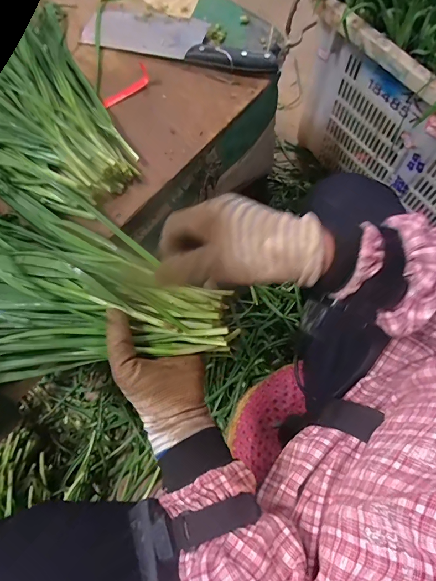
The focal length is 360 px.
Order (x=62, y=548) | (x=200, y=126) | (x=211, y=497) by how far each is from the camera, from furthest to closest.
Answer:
1. (x=200, y=126)
2. (x=62, y=548)
3. (x=211, y=497)

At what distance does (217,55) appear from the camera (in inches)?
18.46

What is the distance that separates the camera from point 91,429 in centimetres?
67.6

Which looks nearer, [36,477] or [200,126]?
[200,126]

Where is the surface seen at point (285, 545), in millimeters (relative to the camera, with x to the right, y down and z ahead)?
(53, 198, 271)

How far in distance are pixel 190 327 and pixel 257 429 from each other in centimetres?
23.3

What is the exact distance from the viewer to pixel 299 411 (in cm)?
50.8

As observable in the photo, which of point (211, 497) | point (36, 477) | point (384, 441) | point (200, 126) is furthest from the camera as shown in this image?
point (36, 477)

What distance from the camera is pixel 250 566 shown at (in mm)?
251

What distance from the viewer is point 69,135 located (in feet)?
1.31

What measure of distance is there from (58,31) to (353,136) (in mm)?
549

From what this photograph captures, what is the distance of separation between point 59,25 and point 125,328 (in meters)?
0.47

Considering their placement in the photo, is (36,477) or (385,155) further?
(385,155)

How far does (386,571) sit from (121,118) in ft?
1.66

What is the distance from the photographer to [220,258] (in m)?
0.28

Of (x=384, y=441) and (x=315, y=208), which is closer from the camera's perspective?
(x=384, y=441)

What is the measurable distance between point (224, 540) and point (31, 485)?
1.542 ft

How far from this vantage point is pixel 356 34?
0.57 meters

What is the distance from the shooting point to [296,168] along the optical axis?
0.89 metres

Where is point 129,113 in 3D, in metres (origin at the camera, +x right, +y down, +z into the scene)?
(-0.114, -0.228, 0.464)

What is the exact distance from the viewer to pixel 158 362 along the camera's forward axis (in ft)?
1.13

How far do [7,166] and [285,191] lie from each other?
0.59 metres

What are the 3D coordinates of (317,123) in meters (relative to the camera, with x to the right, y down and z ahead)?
(0.223, -0.374, 0.803)
